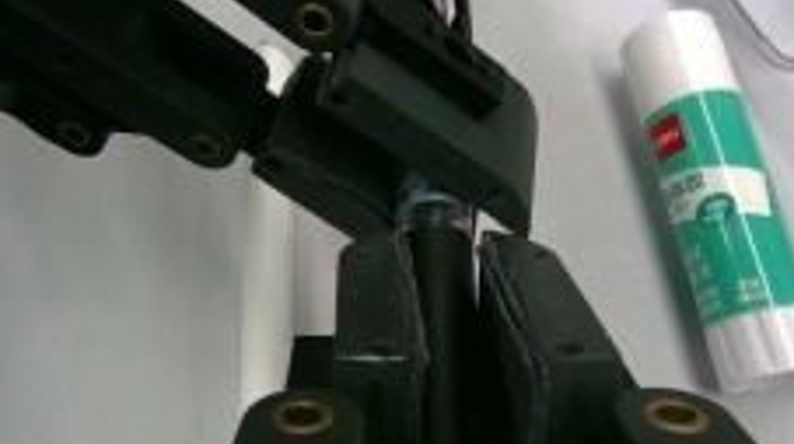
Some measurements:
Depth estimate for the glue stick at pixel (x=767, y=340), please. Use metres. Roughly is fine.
0.17 m

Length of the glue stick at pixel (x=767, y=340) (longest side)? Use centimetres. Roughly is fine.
10 cm

